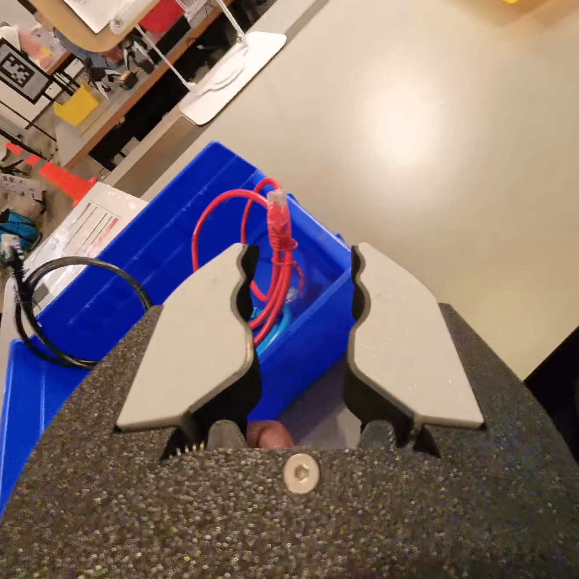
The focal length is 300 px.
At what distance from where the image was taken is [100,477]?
57mm

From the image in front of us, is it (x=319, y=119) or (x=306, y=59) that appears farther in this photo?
(x=306, y=59)

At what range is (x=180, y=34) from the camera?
4.636ft

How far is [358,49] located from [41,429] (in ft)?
1.84

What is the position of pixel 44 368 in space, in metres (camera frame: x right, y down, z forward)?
(-0.239, 0.075, 0.312)

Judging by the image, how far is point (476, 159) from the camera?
24.7cm

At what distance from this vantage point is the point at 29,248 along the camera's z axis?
3.34 m

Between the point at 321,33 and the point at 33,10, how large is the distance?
17.875 feet

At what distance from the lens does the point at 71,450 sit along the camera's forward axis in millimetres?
61

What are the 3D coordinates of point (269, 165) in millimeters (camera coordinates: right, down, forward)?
(-26, -167, 389)

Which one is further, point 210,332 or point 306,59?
point 306,59

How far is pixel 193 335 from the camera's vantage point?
83mm

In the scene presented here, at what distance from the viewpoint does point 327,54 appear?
427 millimetres

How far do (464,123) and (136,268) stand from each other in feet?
1.17

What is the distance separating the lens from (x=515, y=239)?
20.9cm

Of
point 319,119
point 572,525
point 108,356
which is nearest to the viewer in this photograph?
point 572,525

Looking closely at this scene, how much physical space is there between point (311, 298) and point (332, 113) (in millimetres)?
256

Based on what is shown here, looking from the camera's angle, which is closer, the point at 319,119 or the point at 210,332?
the point at 210,332

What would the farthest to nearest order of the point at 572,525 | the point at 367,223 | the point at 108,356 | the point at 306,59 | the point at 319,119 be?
the point at 306,59 > the point at 319,119 > the point at 367,223 > the point at 108,356 > the point at 572,525

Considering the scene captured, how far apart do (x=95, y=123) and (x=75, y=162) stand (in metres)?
0.24

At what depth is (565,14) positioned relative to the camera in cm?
25.4

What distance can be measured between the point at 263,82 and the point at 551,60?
0.40 m

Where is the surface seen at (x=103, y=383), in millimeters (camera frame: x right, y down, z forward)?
(-42, 21, 72)
